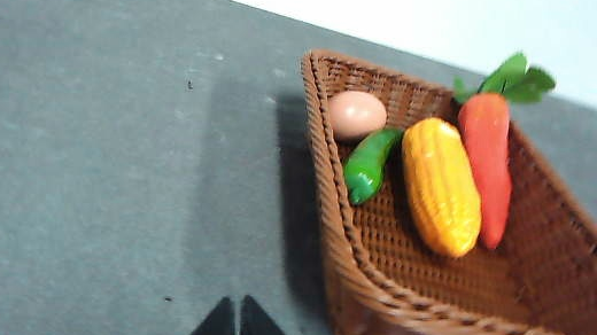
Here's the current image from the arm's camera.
Panning a tight window horizontally from the green pepper at 366,165 toward the red-orange carrot at 487,168: is that a pan to the right or left?
Answer: right
Suppose the green pepper at 366,165 were carried across to the other side of the gripper. Would the gripper then be to the right of it, as the camera sees it?
Answer: yes
From the camera's perspective, if the gripper moves sideways to knock the red-orange carrot at 487,168 aside, is the gripper side farthest from the red-orange carrot at 487,168 its right or left?
Answer: left
Scanning the camera image from right to left, does the corn at 441,185 show up later than the gripper?
Answer: no
